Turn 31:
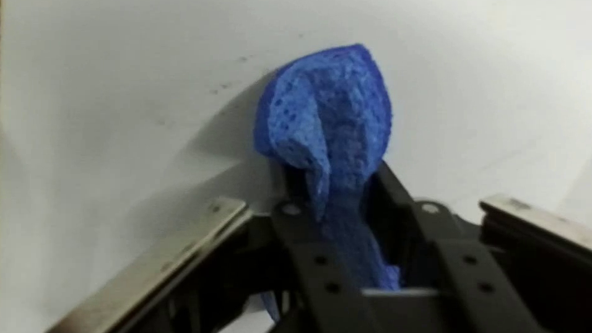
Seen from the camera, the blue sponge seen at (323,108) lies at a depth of 5.9 inches.
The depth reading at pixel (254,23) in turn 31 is 6.1 inches.
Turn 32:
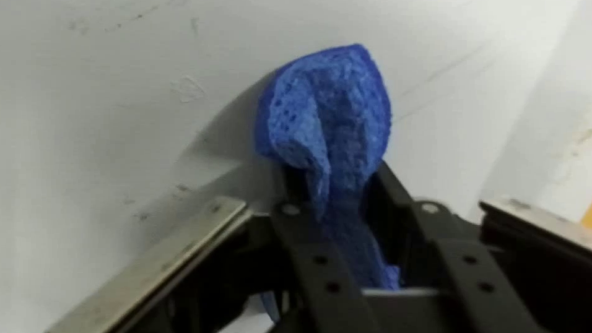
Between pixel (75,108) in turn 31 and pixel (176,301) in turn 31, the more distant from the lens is pixel (75,108) in turn 31.
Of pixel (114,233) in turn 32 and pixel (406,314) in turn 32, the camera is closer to pixel (406,314) in turn 32.
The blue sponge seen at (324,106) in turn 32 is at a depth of 5.7 inches.
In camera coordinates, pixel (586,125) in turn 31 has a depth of 7.0 inches.
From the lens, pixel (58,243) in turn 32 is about 7.5 inches away.
